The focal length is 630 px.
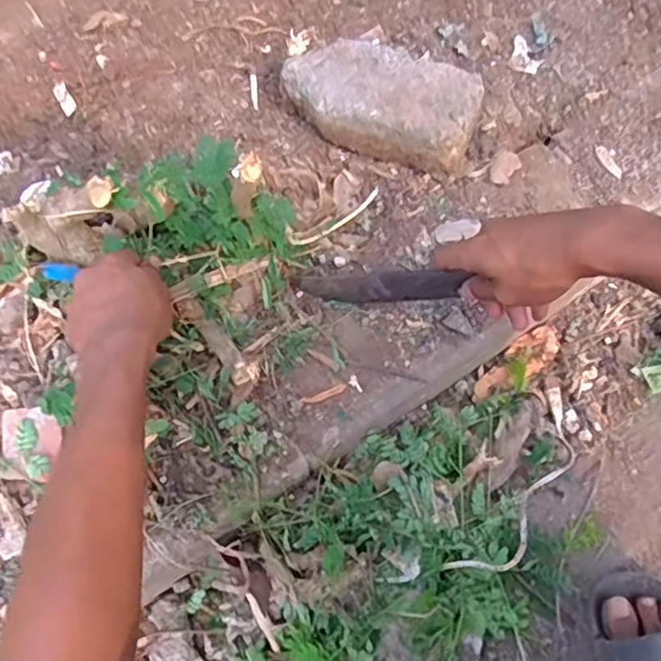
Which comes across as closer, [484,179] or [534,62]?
[484,179]

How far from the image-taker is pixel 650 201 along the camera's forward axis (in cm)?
66.6

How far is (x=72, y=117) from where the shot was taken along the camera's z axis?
0.734 meters

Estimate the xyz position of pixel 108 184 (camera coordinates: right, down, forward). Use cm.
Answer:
(-16.5, -10.8, 47.2)

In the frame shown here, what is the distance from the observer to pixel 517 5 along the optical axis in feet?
2.656

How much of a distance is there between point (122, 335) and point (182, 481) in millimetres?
181

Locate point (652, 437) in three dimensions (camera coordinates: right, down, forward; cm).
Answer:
(34.0, 11.3, 66.7)

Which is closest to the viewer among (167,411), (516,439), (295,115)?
(167,411)

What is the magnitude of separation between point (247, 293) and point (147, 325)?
0.172 metres

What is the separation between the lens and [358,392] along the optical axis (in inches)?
22.77

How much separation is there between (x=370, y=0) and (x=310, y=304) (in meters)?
0.472

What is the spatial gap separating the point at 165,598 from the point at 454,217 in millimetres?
473

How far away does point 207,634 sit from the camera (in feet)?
1.962

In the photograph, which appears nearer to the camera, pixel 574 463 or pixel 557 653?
pixel 557 653

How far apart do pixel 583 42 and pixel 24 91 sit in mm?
675

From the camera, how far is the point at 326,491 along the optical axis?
0.574 m

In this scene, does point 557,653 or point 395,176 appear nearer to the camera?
point 557,653

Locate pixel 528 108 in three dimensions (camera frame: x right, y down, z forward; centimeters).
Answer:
(22.6, -25.4, 72.5)

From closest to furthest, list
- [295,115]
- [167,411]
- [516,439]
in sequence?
[167,411], [516,439], [295,115]

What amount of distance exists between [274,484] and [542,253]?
0.302 meters

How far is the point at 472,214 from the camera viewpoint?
2.145 feet

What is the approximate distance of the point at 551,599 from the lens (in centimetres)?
58.6

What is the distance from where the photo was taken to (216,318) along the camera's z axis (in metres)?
0.566
